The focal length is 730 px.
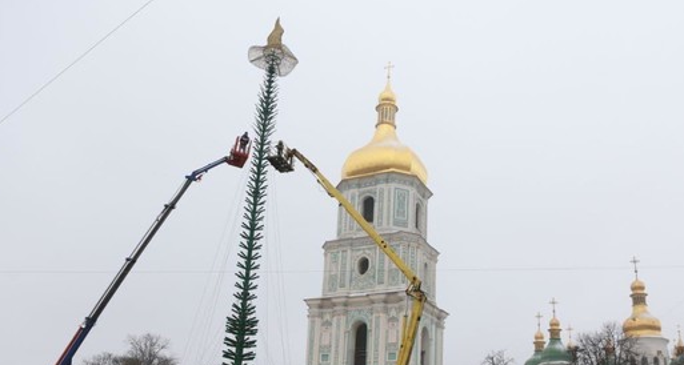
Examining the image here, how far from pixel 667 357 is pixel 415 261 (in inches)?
1492

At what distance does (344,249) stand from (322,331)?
5.47 metres

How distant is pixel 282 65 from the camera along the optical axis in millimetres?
20680

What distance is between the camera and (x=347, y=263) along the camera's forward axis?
47.9 m

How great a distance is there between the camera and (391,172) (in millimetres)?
49605

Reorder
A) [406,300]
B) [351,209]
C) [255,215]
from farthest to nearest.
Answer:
[406,300], [351,209], [255,215]

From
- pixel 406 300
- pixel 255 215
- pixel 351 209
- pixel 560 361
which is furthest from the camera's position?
pixel 560 361

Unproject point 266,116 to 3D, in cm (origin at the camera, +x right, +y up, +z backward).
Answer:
(-199, 173, -1925)

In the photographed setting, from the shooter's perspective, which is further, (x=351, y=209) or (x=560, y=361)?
(x=560, y=361)

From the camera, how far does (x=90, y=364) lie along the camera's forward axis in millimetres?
69674

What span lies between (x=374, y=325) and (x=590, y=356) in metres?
13.1

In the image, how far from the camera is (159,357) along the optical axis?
60920 mm

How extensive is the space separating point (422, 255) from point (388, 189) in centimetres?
491

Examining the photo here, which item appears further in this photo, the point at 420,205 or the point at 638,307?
the point at 638,307

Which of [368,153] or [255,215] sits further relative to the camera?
[368,153]

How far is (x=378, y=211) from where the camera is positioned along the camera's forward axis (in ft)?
160

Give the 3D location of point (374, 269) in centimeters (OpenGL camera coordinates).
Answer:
(206, -560, -4689)

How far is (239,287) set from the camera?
1778cm

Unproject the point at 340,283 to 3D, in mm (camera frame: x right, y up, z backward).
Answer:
(-84, -6568, -47736)

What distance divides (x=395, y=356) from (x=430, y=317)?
203 inches

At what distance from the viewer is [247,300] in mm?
17730

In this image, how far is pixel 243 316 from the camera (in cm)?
1749

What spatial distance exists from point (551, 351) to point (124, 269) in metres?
57.0
